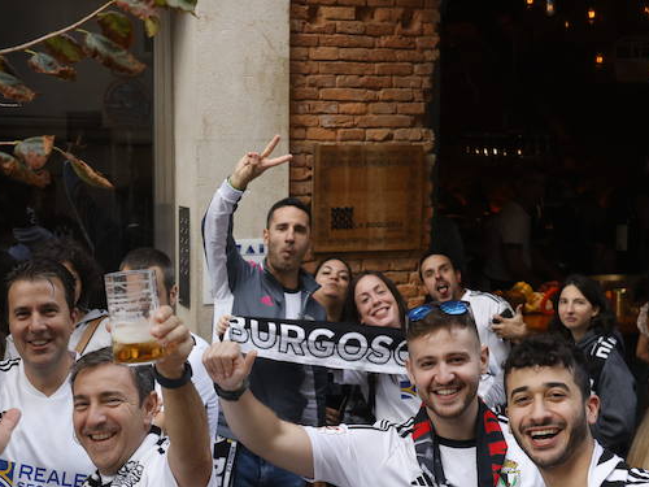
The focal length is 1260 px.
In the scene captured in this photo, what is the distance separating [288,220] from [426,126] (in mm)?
2254

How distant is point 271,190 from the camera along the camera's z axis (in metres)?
7.64

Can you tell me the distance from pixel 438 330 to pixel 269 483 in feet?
8.63

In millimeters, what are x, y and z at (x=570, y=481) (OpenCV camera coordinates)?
(607, 591, 3161)

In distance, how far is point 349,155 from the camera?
26.0 ft

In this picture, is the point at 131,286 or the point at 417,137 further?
the point at 417,137

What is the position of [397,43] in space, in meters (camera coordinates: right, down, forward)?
(0.44, -1.23, 8.09)

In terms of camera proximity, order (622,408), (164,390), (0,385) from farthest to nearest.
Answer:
(622,408), (0,385), (164,390)

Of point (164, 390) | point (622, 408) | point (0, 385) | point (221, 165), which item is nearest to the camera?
point (164, 390)

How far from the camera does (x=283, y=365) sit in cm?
613

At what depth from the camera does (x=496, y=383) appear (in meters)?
5.76

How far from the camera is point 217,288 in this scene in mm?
6314

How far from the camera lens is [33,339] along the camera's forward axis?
422 centimetres

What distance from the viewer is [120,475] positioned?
347 cm

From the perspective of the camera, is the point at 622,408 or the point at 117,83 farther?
the point at 117,83

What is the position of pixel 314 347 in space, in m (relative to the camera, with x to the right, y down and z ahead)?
(-0.04, 0.40, 4.86)

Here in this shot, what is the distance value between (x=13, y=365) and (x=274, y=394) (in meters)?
1.88

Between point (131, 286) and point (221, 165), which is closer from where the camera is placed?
point (131, 286)

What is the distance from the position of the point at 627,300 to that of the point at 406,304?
122 inches

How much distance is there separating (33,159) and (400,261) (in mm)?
5914

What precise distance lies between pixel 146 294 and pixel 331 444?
2.67ft

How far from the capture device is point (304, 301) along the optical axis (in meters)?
6.45

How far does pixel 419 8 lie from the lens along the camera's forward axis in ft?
26.7
